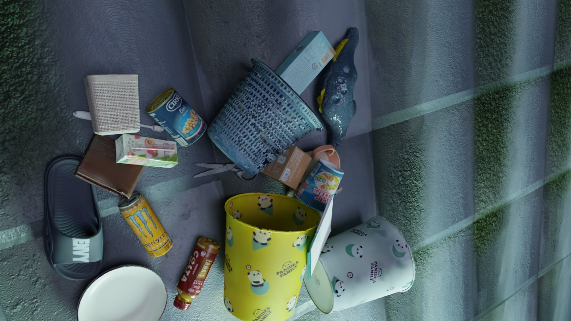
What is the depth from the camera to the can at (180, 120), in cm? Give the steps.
Opposite edges: (156, 96), (198, 138)
Actual span across the line of sight: about 12.9 cm
Apparent span = sqrt((198 - 156)^2 + (138 - 96)^2) = 59 px
Focal length: about 410 px
Depth = focal length * actual span / apparent span = 410 * 12.9 / 59 = 89.6 cm
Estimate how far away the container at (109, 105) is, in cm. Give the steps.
Opposite edges: (111, 74), (111, 134)
Actual span across the line of sight: about 11.8 cm
Apparent span = 134 - 74 = 60 px
Depth = focal length * actual span / apparent span = 410 * 11.8 / 60 = 80.6 cm
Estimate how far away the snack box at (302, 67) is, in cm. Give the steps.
Opposite edges: (326, 38), (286, 83)
Actual span across the line of sight: about 15.1 cm
Apparent span = sqrt((326 - 286)^2 + (83 - 38)^2) = 60 px
Depth = focal length * actual span / apparent span = 410 * 15.1 / 60 = 103.2 cm
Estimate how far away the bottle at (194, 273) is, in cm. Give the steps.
Opposite edges: (210, 238), (179, 309)
Actual span across the line of sight: about 18.8 cm
Apparent span = sqrt((210 - 179)^2 + (309 - 238)^2) = 77 px
Depth = focal length * actual span / apparent span = 410 * 18.8 / 77 = 100.1 cm
